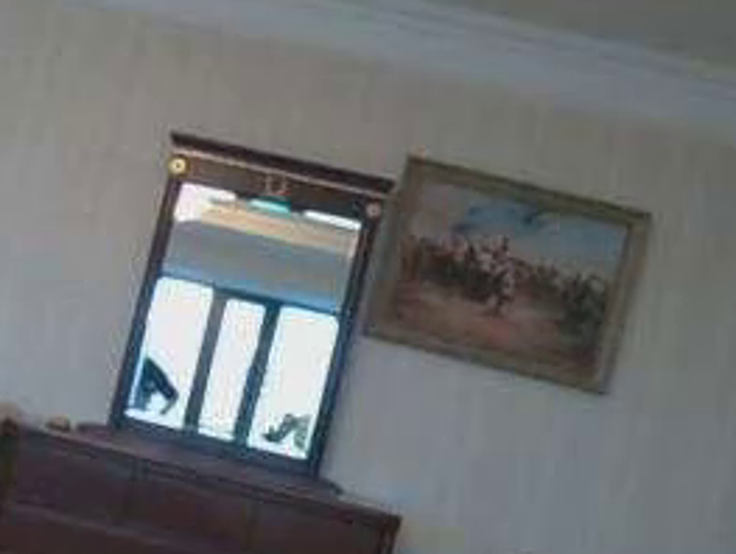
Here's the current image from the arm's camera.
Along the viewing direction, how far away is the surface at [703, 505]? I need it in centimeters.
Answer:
I'd say 369.4 cm.
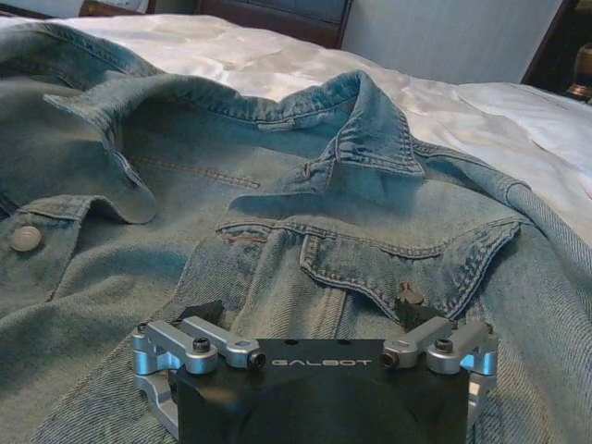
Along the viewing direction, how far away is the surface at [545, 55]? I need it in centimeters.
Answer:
I'd say 286.0 cm.
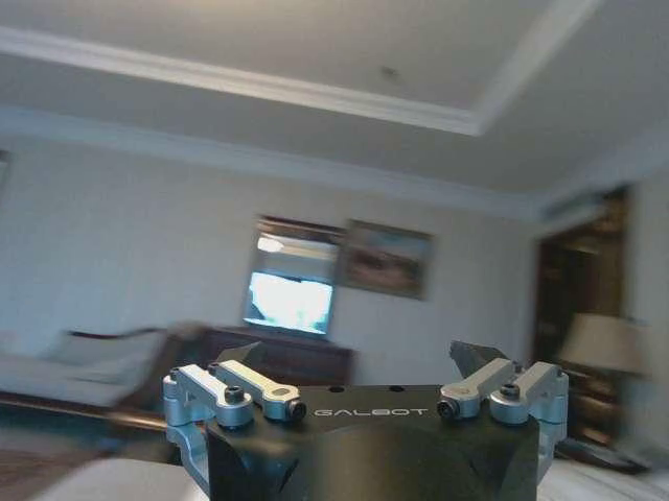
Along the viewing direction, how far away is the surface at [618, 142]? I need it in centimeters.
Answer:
I'd say 273.4 cm.
